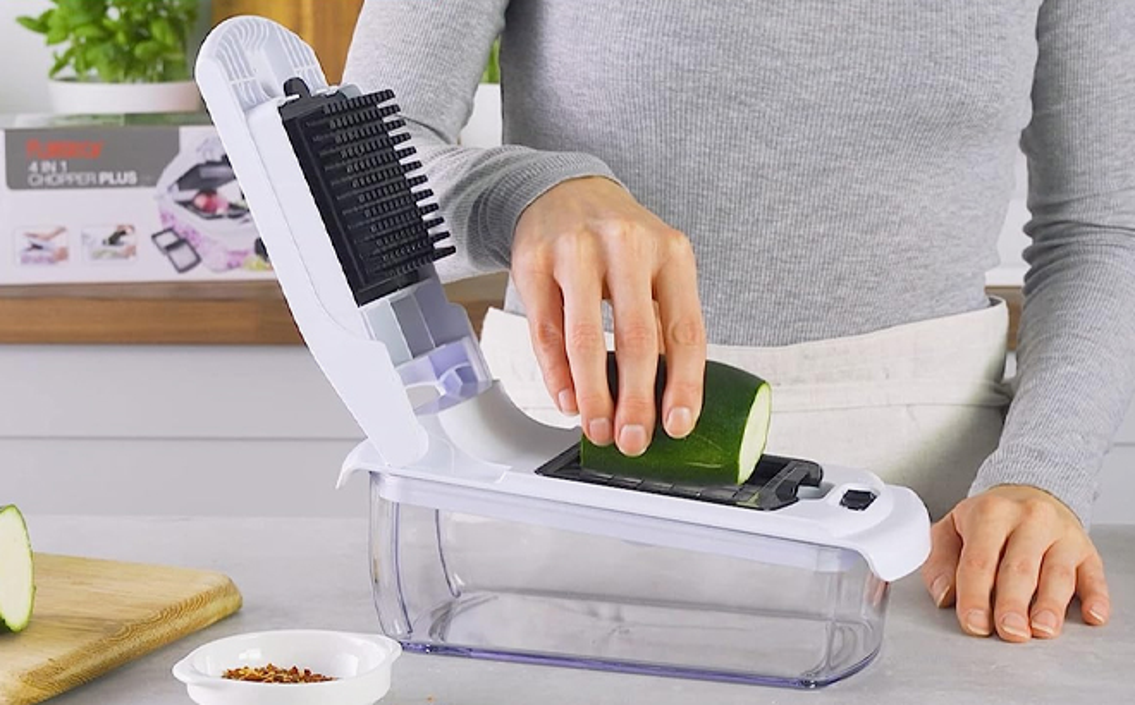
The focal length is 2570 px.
Input: What is the longest measurement of the zucchini located at (709, 437)? Say it as you would aloud.
Output: Ten centimetres
Input: Find the distance between the clear plastic container and the camera. Say it as you would aloud.
Output: One hundred thirty-one centimetres
Input: the vegetable chopper located at (511, 472) how wide
Say it as you would aloud.
Output: Twelve centimetres
Input: Which of these is bigger in the real scene: the vegetable chopper located at (511, 472) or the clear plastic container?
Output: The vegetable chopper
